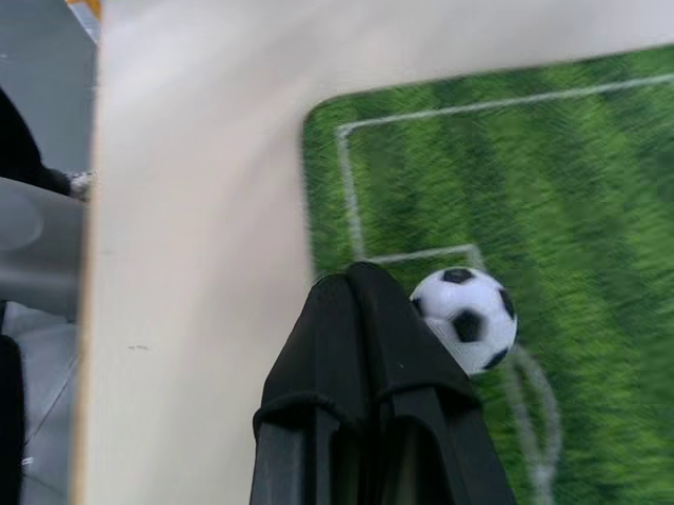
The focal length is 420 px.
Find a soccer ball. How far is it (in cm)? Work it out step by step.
Location: (464, 304)
Edges: (438, 270), (503, 355)
Span in the image = sqrt((503 - 438)^2 + (355 - 270)^2) = 107 px
Physical span ≈ 2.1 cm
Depth = focal length * physical span / span in the image = 420 * 2.1 / 107 = 8.2 cm
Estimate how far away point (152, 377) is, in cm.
10.0
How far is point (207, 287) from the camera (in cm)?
10.8
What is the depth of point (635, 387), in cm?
8.8
